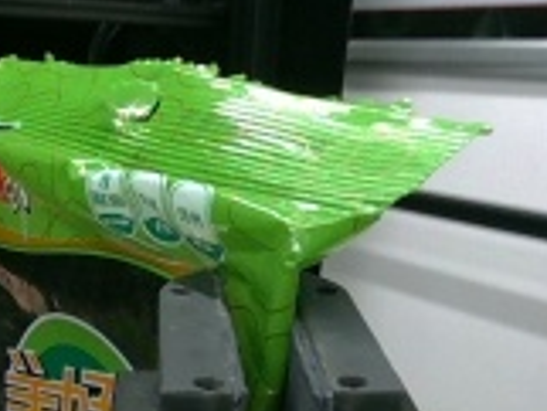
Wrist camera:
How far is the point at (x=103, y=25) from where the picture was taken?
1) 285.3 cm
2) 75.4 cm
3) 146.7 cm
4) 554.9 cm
3)

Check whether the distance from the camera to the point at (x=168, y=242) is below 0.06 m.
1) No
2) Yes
1)

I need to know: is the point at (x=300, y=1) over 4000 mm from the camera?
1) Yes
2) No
2)

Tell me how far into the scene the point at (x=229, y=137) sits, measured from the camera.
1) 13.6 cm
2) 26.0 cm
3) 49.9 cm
1)

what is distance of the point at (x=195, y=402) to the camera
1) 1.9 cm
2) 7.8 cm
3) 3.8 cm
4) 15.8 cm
2)

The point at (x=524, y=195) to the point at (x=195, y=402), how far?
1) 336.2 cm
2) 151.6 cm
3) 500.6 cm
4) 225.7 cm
2)

